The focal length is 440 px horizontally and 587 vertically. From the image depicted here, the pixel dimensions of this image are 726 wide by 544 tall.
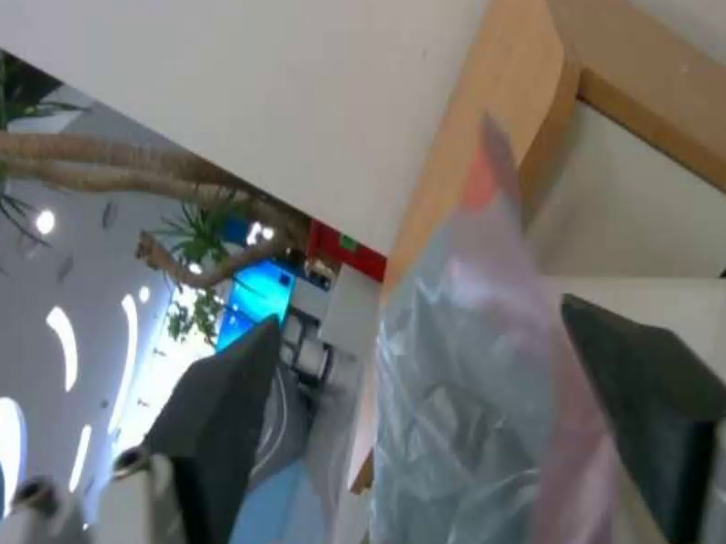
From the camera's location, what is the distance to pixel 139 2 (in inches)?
25.57

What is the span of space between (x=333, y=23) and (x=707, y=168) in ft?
1.585

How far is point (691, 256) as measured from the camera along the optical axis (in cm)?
30.3

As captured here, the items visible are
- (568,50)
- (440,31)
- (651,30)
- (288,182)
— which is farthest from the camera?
(288,182)

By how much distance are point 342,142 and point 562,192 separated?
45.1 cm

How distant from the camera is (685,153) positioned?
262 millimetres

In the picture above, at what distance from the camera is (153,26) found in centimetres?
66.2

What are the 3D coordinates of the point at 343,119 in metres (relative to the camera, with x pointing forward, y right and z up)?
(0.678, -0.030, 0.173)

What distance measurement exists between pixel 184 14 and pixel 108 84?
0.173 m

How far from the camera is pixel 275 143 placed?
71.8cm

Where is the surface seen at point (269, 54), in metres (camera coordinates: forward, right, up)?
(0.651, -0.134, 0.235)

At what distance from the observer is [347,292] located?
1.141 m

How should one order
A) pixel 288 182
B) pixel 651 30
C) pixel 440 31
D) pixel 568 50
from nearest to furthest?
pixel 568 50, pixel 651 30, pixel 440 31, pixel 288 182

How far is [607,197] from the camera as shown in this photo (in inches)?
11.41

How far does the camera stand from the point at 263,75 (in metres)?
0.668

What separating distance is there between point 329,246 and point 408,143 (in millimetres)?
356

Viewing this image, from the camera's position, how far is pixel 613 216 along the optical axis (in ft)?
0.972

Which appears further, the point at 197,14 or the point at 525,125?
the point at 197,14

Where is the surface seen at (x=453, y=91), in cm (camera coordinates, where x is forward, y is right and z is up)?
(61.6, 12.7, 18.9)

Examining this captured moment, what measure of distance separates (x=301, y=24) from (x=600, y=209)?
0.469 meters

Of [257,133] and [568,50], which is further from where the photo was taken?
[257,133]

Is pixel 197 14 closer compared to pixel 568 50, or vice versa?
pixel 568 50

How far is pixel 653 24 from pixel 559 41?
33.8 centimetres
